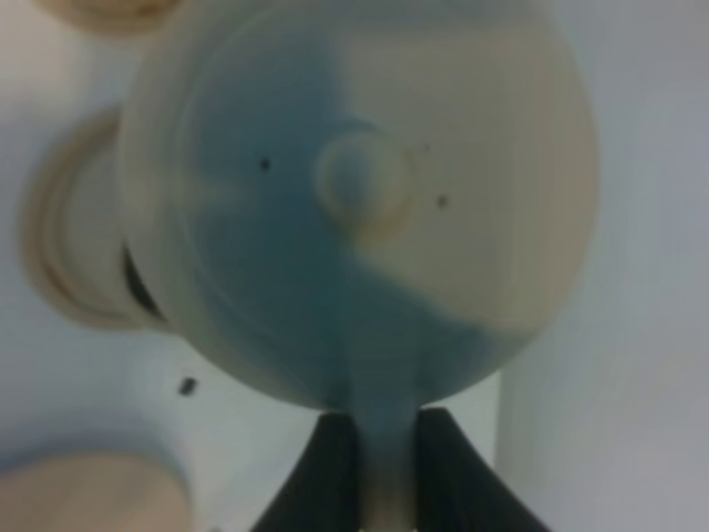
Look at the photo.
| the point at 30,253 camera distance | 19.2cm |
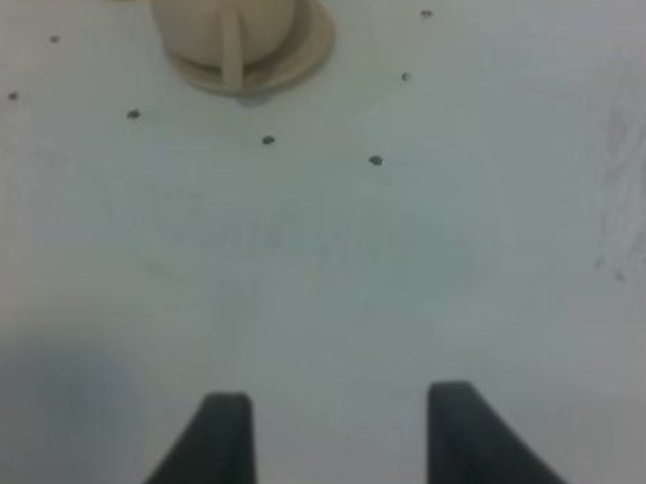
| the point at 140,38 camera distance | 56.3cm |
